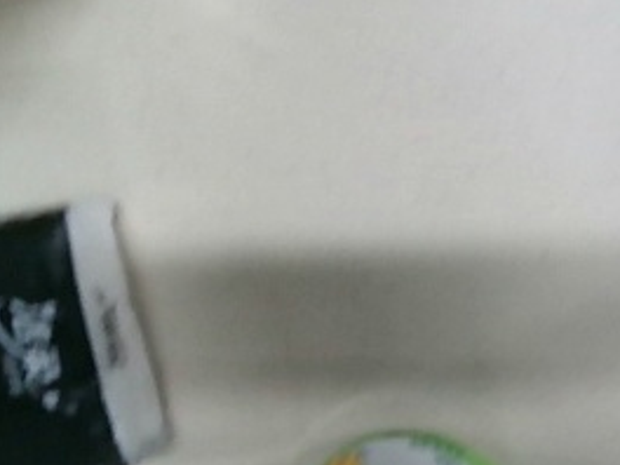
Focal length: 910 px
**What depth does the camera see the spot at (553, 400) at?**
Approximately 194 mm.

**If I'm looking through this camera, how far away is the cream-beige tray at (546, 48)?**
Approximately 184 mm.

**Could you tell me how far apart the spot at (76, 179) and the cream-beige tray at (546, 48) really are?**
Approximately 105 mm.

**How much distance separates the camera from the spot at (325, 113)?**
Approximately 196 mm.

